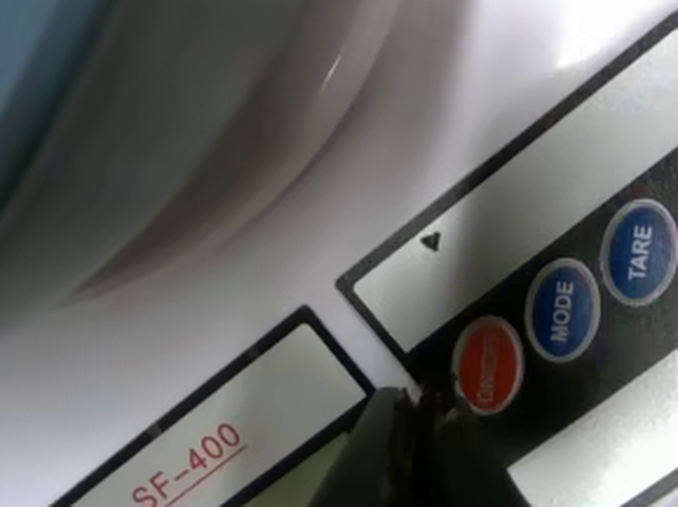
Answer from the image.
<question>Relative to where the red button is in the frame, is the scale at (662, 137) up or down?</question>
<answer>Up</answer>
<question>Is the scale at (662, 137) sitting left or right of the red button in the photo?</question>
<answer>Right</answer>
